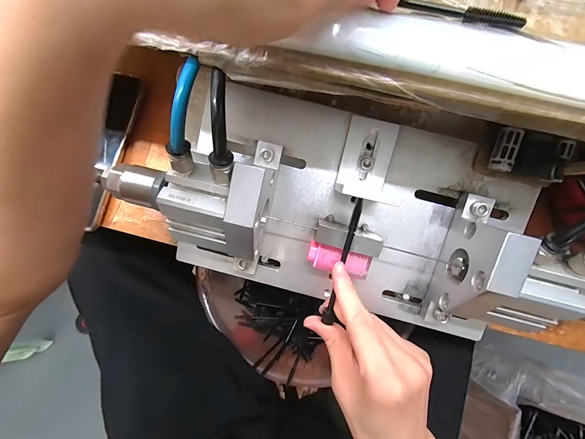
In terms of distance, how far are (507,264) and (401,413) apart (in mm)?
107

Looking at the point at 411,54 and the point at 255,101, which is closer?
the point at 411,54

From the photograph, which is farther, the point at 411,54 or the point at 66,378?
the point at 66,378

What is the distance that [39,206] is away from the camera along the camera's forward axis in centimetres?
13.1

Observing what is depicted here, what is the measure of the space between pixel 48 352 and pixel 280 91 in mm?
1223

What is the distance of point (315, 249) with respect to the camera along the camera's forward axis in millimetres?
224

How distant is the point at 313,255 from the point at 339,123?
106mm

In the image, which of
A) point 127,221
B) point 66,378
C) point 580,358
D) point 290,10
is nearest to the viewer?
point 290,10

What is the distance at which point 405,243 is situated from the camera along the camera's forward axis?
0.781 ft

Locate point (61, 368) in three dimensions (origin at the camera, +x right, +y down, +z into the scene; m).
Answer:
(-0.659, 0.424, 0.812)

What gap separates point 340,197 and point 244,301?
343 millimetres

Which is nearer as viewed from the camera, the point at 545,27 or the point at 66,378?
the point at 545,27

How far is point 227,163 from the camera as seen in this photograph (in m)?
0.175

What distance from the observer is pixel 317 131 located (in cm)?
23.0

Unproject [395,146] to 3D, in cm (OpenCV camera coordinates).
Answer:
(8.2, -5.8, 22.7)

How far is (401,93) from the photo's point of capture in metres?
0.149

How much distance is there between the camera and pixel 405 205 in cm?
23.3

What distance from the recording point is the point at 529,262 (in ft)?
0.549

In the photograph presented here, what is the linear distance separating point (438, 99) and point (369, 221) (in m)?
0.111

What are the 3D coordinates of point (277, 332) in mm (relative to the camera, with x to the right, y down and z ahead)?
(-26, 188, 473)

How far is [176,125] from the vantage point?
16.7 centimetres

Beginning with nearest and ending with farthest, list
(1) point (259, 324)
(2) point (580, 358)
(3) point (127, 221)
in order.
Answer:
(3) point (127, 221) < (1) point (259, 324) < (2) point (580, 358)

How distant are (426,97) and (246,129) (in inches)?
5.45
